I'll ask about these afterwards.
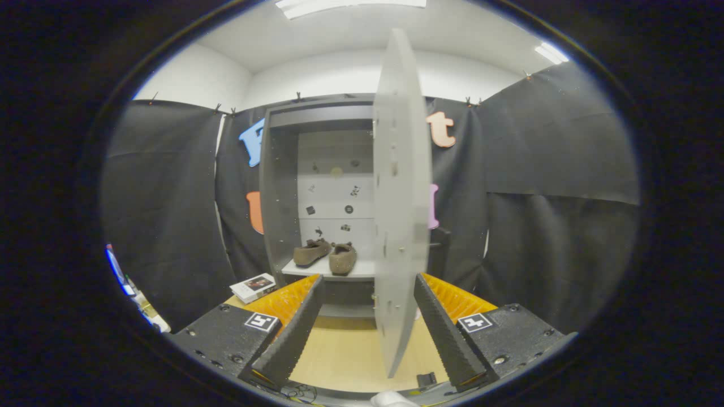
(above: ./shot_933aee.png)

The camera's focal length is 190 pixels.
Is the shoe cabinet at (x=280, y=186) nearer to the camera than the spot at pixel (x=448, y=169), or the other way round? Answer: shoe cabinet at (x=280, y=186)
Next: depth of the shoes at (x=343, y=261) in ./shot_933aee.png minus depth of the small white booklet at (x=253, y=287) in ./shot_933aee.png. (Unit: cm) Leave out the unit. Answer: -17
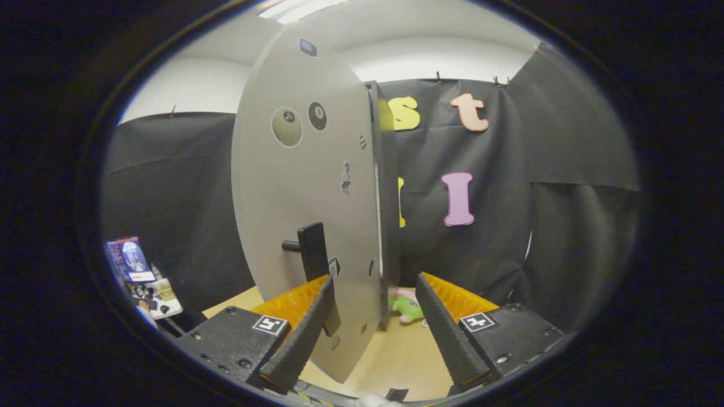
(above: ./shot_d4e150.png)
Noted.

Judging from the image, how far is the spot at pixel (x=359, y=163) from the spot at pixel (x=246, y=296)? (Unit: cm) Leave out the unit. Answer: 106
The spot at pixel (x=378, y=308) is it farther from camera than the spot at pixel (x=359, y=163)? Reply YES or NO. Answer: YES
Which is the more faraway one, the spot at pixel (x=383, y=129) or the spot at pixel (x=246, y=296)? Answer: spot at pixel (x=246, y=296)
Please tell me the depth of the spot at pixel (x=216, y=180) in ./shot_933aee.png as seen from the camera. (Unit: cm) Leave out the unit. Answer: 98
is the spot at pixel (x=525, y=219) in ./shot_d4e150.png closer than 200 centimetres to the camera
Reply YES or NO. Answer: YES
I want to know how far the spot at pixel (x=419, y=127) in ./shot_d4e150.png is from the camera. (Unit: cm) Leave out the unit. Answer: 89
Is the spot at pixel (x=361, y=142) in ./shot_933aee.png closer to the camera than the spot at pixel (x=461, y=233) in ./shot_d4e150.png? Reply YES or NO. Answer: YES
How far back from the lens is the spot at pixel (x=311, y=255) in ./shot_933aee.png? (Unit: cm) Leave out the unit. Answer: 60
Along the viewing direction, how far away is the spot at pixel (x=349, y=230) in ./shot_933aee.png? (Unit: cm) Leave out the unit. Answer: 76
